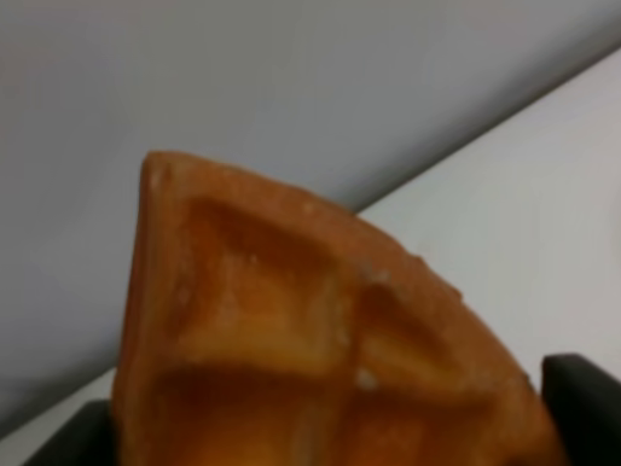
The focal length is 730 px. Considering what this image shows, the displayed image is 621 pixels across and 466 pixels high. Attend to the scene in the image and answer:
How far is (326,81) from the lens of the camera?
1.008ft

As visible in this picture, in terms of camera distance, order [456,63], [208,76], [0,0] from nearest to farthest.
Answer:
[0,0] → [208,76] → [456,63]

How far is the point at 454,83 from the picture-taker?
368 mm

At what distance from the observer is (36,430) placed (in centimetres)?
36.4

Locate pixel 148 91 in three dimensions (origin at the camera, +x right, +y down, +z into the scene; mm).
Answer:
(-55, -48, 250)

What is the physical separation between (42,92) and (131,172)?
0.208 ft

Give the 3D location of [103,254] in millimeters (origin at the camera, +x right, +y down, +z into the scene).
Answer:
(-90, 9, 323)

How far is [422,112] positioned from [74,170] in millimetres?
182

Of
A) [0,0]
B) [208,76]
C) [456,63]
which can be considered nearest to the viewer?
[0,0]

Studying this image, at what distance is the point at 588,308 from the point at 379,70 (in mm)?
143

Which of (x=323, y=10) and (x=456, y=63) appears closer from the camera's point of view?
(x=323, y=10)

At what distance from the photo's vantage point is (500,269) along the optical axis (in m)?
0.34

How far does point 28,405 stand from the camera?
0.38 metres

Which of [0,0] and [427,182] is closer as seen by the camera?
[0,0]

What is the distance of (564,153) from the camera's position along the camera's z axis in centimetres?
35.8

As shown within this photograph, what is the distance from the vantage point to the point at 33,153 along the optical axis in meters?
0.24

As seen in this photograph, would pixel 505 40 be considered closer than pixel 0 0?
No

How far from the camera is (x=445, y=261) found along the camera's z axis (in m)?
0.35

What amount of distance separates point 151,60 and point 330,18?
0.07 metres

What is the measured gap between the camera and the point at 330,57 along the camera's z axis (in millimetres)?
294

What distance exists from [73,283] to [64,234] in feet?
0.14

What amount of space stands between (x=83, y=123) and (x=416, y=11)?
143 millimetres

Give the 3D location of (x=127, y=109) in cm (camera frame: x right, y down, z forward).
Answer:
(-6.2, -4.2, 25.2)
